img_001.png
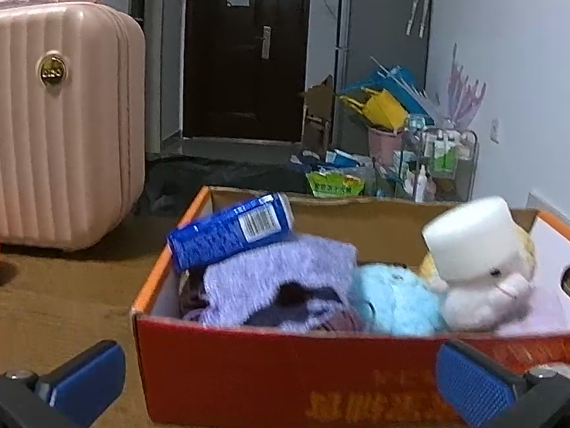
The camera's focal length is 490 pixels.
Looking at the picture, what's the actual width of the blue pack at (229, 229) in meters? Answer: Around 0.028m.
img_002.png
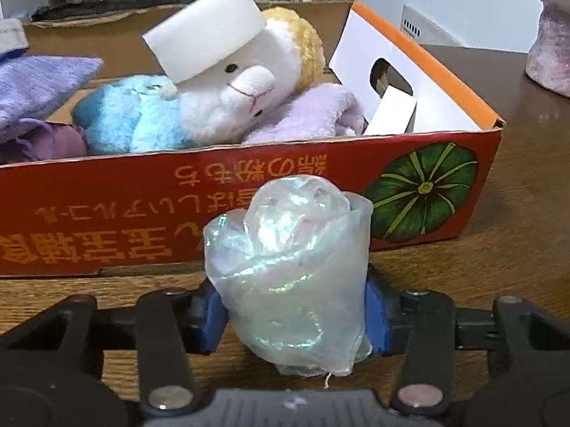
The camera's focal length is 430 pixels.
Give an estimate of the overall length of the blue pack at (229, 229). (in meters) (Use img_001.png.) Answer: Around 0.078m.
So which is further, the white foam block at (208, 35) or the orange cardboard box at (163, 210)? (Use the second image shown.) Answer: The white foam block.
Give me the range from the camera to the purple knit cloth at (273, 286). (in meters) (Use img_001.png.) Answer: Around 0.247m.
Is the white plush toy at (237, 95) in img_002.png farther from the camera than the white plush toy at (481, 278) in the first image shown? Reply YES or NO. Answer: NO.
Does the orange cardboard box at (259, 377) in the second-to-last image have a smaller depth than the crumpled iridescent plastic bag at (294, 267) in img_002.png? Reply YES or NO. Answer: NO.
